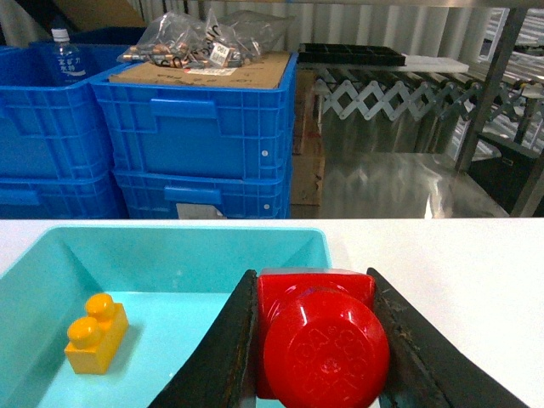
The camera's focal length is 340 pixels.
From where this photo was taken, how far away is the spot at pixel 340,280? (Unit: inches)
3.6 inches

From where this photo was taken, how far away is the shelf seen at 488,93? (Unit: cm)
118.0 centimetres

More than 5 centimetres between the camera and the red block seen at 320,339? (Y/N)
Y

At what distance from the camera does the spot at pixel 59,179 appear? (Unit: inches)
23.4 inches

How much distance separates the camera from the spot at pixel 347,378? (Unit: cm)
6.7 centimetres

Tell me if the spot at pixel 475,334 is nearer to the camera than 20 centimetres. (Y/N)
N

